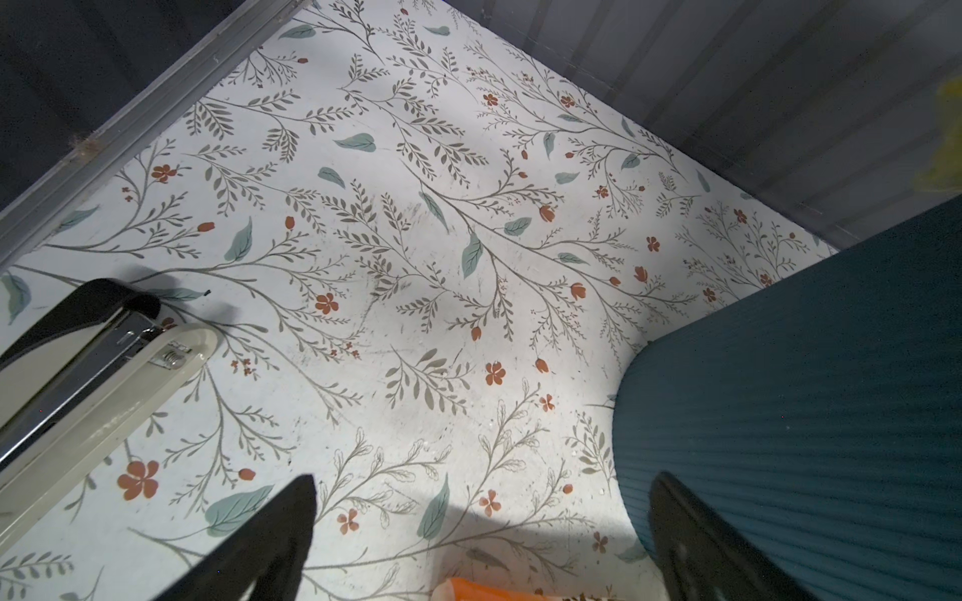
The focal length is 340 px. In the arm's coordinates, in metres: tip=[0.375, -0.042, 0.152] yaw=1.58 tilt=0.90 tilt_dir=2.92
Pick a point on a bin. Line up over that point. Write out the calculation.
Bin: pixel (807, 389)
Where the gripper would land: (418, 472)
Gap right in the image ≈ 0.146 m
Gap up in the image ≈ 0.033 m
Image right, in the arm's axes = (cos(yaw), sin(yaw)) = (cos(1.58), sin(1.58)) = (-0.009, 1.000)
Image up, in the arm's axes = (-sin(yaw), cos(yaw)) = (-1.000, -0.009)
Move = gap right × image right + gap up × image up = 0.146 × (-0.009, 1.000) + 0.033 × (-1.000, -0.009) = (-0.034, 0.146) m
Target = tip + move = (0.375, -0.042) + (-0.034, 0.146) = (0.341, 0.104) m
Length of the move = √((-0.034)² + 0.146²) = 0.150 m
Lined up before the move (within 0.02 m)? 0.150 ≥ 0.02, so no
